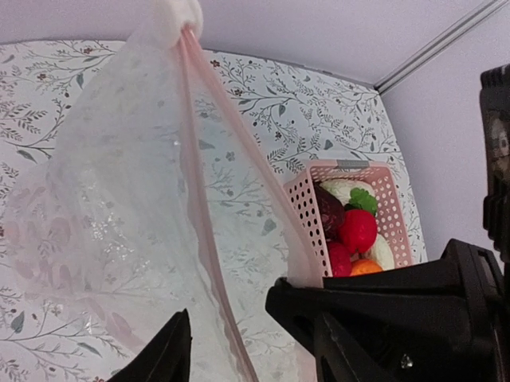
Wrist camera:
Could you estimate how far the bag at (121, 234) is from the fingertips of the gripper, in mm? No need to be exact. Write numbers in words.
two hundred eighty-three millimetres

